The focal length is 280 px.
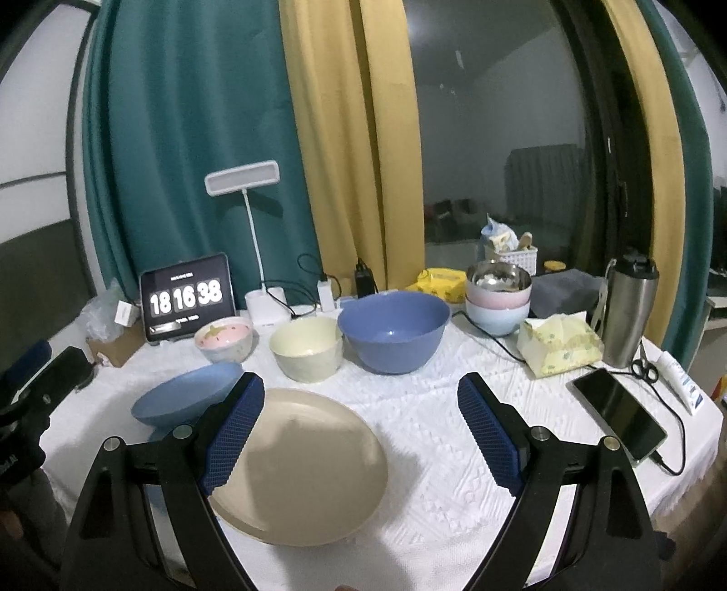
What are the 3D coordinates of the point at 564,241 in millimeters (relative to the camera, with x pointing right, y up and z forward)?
(932, 251, 1016)

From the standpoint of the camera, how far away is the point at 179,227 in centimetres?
59.1

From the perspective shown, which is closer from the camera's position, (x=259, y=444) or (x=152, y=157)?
(x=259, y=444)

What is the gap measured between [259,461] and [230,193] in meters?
0.52

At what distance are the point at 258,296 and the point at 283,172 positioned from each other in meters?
0.29

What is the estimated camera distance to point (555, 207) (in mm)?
938

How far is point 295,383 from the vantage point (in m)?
0.41

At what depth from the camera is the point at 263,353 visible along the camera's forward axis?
0.50 metres

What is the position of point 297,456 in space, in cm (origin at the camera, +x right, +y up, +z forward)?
(-7.2, -18.3, 27.9)

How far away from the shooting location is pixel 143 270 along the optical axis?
2.030ft

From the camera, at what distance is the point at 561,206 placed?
0.94 metres

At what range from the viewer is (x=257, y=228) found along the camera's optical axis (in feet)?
1.96

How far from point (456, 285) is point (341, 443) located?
381mm

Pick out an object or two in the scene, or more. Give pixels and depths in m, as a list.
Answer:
- beige plate [300, 464]: 0.267 m
- worktop [432, 409]: 0.325 m

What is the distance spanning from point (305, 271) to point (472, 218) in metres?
0.55

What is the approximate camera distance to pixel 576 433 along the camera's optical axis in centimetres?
22.2

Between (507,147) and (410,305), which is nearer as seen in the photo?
(410,305)

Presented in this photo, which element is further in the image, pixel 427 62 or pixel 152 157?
pixel 427 62
